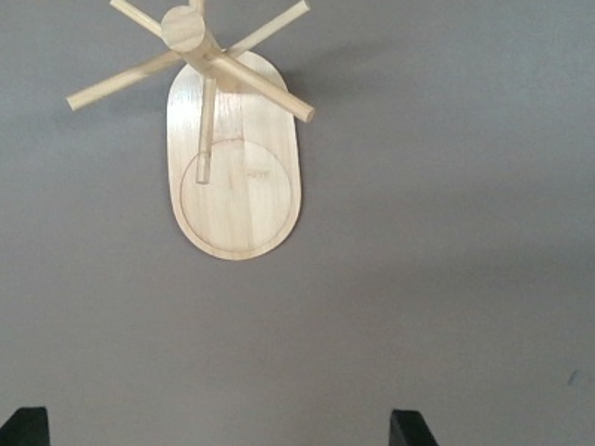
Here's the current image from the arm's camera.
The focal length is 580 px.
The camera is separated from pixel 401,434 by 14.0 centimetres.
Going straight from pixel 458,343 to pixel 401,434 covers 53.9 centimetres.
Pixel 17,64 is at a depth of 58.8 centimetres.
